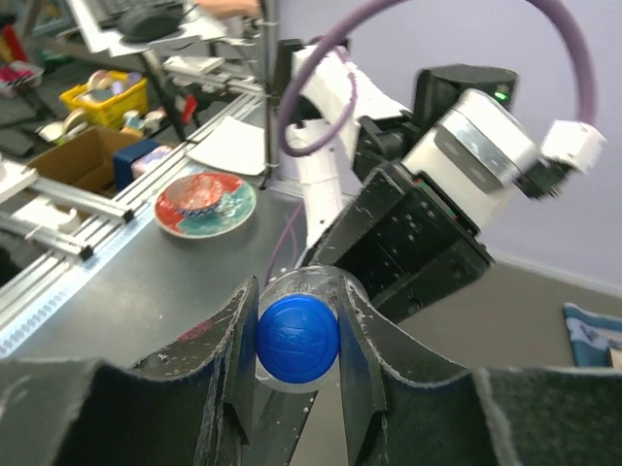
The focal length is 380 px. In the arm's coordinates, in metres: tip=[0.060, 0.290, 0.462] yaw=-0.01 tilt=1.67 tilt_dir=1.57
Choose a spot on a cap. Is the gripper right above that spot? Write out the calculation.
Cap: pixel (297, 337)
Spot straight below the gripper: below the picture
Gap right in the picture ~ -0.001 m
Gap up in the picture ~ -0.027 m, after correcting for the viewing angle (in raw pixels, the point is above the landing spot)
Picture right, in the arm's axes = (cos(yaw), sin(yaw)) = (cos(-0.01), sin(-0.01)) = (1.000, -0.010)
Picture up, in the arm's axes = (-sin(yaw), cos(yaw)) = (0.010, 1.000)
Move = gap right * picture right + gap up * picture up = -0.001 * (1.000, -0.010) + (-0.027) * (0.010, 1.000) = (-0.001, -0.027) m
Target = tip + move = (0.060, 0.290) + (-0.001, -0.027) = (0.059, 0.263) m
Distance to move = sqrt((-0.001)**2 + (-0.027)**2) = 0.027 m
Lined up (within 0.02 m)? 0.027 >= 0.02, so no
